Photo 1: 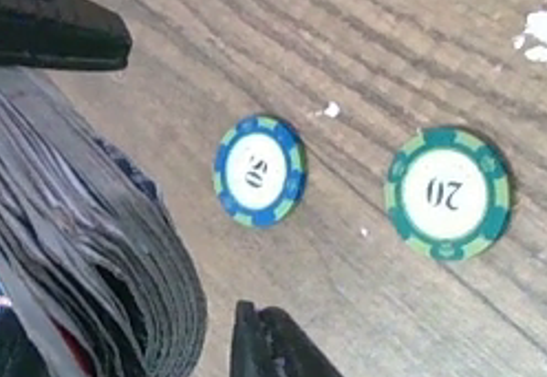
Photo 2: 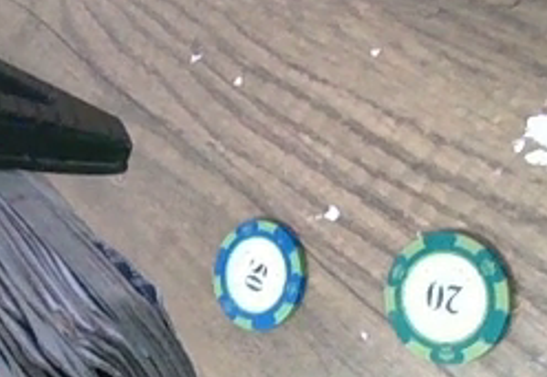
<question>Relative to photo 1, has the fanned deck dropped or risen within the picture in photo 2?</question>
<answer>dropped</answer>
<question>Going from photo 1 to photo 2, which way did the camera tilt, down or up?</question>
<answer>up</answer>
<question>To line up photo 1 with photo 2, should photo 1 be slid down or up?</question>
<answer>down</answer>
